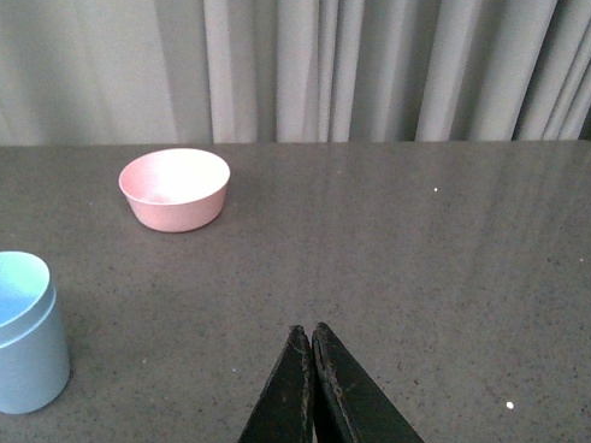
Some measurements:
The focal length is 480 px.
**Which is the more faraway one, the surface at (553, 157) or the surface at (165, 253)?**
the surface at (553, 157)

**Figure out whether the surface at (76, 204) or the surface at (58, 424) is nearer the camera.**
the surface at (58, 424)

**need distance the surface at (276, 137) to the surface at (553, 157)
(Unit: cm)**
39.0 cm

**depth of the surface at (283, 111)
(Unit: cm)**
67.5 cm

